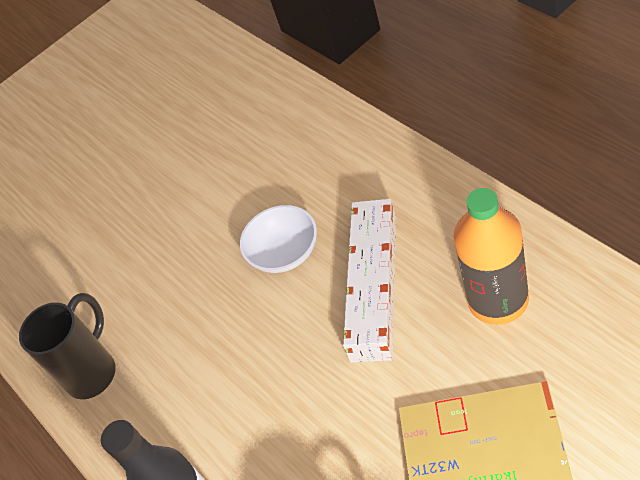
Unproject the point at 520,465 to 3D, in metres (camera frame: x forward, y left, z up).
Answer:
(0.913, -0.197, -0.221)

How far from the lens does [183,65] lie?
1.41 m

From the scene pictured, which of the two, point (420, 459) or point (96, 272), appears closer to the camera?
point (420, 459)

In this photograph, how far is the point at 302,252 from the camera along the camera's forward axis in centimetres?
114.4

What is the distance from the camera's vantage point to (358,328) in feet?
3.34

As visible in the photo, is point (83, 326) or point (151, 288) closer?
point (83, 326)

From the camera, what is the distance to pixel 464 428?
949mm

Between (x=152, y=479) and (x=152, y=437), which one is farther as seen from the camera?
(x=152, y=437)

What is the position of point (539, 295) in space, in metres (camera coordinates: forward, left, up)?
(1.035, -0.244, -0.062)

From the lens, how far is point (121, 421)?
796 millimetres

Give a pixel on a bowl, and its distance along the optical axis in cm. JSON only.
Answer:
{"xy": [278, 239], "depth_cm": 116.4}

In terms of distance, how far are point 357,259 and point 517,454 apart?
0.943 feet

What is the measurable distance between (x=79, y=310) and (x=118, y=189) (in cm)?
19.5

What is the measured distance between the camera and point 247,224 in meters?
1.15

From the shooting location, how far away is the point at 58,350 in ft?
3.33

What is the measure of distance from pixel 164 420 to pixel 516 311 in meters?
0.41

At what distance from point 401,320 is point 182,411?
0.885 ft

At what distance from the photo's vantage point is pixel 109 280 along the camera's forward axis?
3.926 ft

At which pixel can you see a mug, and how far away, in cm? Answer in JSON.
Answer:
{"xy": [76, 353], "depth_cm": 103.6}
